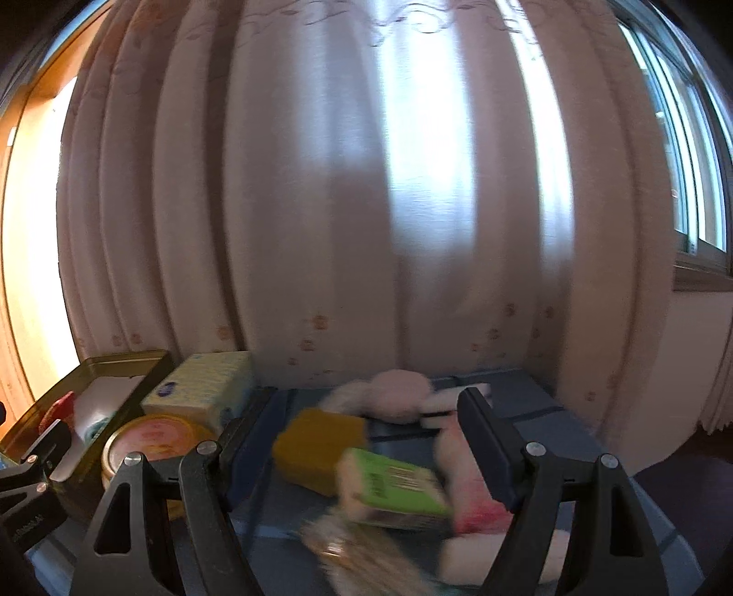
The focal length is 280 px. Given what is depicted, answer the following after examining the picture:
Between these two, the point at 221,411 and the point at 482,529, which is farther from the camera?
the point at 221,411

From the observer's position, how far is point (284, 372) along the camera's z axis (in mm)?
343

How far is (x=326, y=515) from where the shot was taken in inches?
5.77

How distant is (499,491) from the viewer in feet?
0.206

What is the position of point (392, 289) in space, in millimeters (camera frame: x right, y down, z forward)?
(25, -28, 308)

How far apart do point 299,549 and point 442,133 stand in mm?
407

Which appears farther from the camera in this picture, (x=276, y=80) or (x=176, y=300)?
(x=176, y=300)

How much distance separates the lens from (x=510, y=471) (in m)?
0.061

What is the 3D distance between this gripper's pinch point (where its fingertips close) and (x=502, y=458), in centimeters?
7.3

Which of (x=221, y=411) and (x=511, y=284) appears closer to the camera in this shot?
(x=221, y=411)

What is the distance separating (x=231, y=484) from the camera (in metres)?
0.060

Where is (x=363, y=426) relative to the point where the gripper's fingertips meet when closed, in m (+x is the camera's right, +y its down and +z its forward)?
(-0.006, 0.055, 0.092)

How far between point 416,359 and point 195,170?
35.1 cm

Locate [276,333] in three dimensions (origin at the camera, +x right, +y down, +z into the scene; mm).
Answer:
(-111, 21, 324)

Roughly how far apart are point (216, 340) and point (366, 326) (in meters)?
0.192

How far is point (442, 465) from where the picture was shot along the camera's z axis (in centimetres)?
19.2

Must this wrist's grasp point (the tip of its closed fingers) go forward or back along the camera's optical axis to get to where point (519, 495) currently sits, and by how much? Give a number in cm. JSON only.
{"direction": "back", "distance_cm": 7.6}

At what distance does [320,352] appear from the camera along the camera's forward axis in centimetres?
33.4

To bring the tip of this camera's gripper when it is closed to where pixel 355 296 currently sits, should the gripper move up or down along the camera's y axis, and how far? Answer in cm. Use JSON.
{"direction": "up", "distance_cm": 5.7}

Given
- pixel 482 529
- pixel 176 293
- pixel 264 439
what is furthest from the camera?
pixel 176 293

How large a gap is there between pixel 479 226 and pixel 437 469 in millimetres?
257

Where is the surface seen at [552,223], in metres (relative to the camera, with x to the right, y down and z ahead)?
(0.237, -0.120, 0.296)

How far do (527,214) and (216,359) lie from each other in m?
0.417

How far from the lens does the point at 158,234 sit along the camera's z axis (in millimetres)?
265

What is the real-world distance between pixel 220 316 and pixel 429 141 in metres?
0.320

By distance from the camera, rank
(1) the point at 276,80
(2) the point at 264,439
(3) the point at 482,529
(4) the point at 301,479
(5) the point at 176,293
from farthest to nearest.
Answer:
(5) the point at 176,293 → (1) the point at 276,80 → (4) the point at 301,479 → (3) the point at 482,529 → (2) the point at 264,439

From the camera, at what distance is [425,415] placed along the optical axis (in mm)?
253
